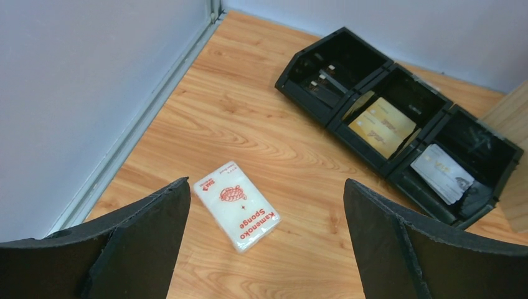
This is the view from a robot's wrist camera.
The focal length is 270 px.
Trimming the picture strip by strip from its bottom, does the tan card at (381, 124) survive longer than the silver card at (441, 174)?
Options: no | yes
yes
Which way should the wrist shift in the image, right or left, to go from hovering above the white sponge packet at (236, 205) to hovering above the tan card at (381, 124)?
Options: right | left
right
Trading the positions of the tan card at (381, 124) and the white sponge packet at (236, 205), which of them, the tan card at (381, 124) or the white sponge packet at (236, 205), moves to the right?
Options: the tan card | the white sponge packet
the white sponge packet
